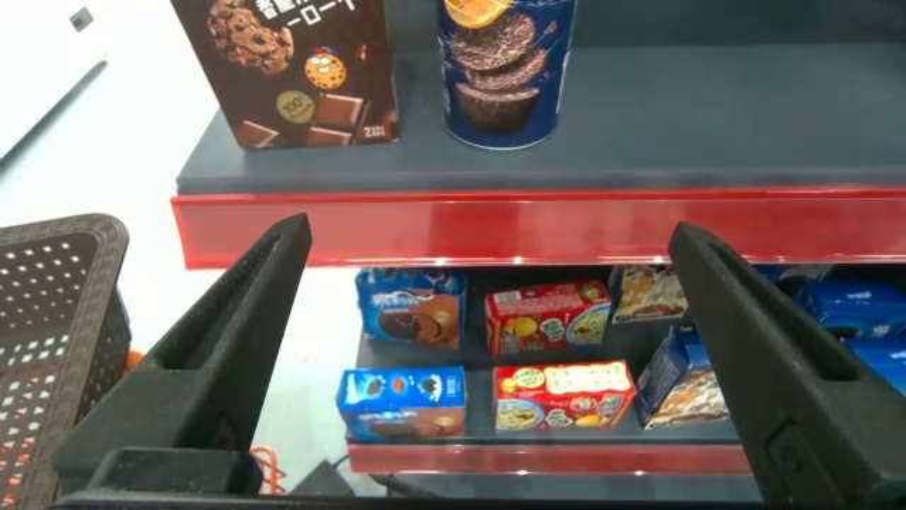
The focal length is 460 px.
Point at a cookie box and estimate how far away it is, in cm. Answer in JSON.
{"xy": [401, 404], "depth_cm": 46.5}
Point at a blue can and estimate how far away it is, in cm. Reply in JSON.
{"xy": [504, 36], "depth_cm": 19.9}
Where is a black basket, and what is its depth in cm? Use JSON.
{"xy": [51, 271], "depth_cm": 30.9}
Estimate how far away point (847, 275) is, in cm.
50.2
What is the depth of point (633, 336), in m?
0.584
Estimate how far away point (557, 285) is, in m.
0.538
